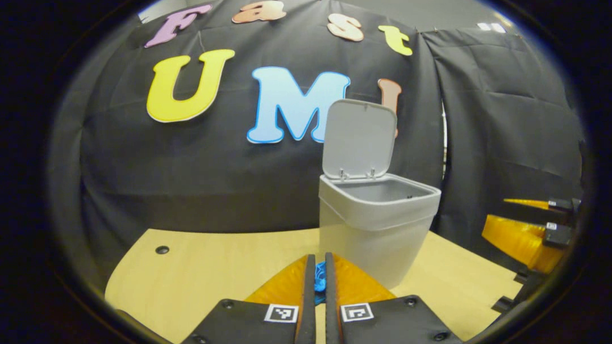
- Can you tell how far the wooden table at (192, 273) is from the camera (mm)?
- About 349 mm from the camera.
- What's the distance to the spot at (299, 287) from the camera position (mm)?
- About 76 mm from the camera.
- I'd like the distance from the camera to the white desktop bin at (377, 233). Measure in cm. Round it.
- Approximately 26 cm.
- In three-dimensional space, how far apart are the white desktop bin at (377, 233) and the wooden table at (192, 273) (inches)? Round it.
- About 19 in apart.
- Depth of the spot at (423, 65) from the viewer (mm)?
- Its depth is about 691 mm.
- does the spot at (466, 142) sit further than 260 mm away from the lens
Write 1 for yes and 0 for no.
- 1
